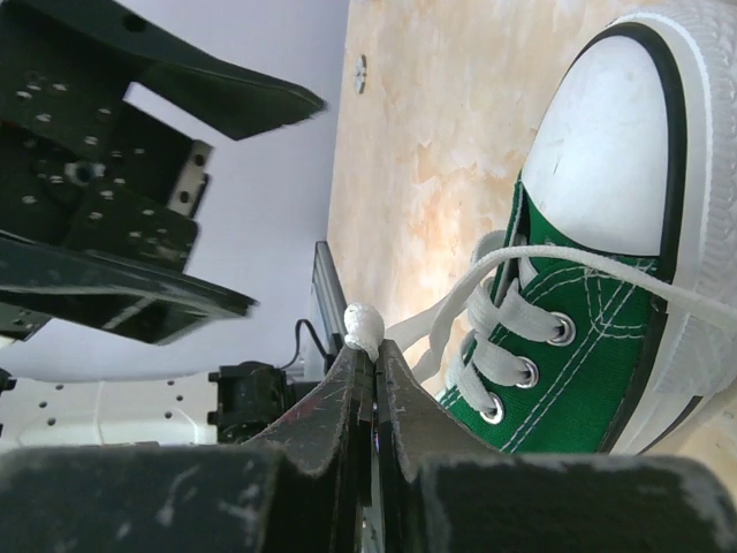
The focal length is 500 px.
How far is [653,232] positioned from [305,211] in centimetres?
69.3

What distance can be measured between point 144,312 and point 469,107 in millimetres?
203

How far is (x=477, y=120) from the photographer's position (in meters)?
0.275

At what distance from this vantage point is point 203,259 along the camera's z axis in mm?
789

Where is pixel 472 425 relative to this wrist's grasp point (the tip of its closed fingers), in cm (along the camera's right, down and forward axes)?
(3.1, 2.5, 0.5)

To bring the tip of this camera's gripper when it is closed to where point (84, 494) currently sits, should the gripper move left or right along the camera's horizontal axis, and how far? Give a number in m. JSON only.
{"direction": "left", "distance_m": 0.020}

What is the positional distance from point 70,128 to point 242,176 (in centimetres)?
53.3

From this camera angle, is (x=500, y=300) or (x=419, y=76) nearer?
(x=500, y=300)

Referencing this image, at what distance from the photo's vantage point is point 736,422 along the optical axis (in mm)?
130

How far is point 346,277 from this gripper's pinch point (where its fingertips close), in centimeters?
47.6

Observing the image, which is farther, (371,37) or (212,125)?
(371,37)

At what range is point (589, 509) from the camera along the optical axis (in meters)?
0.031

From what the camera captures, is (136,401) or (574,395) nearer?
(574,395)

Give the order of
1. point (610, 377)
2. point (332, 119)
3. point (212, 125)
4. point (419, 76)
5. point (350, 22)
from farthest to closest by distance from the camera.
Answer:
point (332, 119)
point (350, 22)
point (419, 76)
point (212, 125)
point (610, 377)

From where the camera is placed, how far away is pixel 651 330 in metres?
0.119

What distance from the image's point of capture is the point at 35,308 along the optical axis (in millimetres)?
206

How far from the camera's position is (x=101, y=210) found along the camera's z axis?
217mm

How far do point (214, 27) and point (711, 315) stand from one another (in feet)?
2.136

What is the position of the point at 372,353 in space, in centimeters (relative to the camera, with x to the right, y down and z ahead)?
(0.1, 2.0, 12.7)

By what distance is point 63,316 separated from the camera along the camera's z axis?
0.691ft

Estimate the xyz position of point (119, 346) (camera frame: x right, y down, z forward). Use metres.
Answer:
(-0.404, 0.113, 0.819)

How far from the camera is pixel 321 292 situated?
2.505 ft

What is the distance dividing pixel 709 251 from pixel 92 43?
8.61 inches

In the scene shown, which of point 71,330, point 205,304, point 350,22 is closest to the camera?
point 205,304

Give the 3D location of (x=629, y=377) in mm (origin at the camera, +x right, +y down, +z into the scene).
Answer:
(68, 26, 126)

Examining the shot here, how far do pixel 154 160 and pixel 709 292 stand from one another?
23.0 centimetres

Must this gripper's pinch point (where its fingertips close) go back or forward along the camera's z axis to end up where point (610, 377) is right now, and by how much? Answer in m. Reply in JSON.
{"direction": "back", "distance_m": 0.021}
